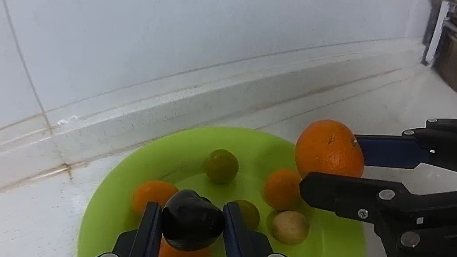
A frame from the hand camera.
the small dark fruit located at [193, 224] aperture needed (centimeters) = 2.6
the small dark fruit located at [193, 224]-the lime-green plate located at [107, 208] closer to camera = small dark fruit
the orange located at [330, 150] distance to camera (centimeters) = 12.0
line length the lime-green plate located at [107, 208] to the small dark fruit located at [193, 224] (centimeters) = 12.1
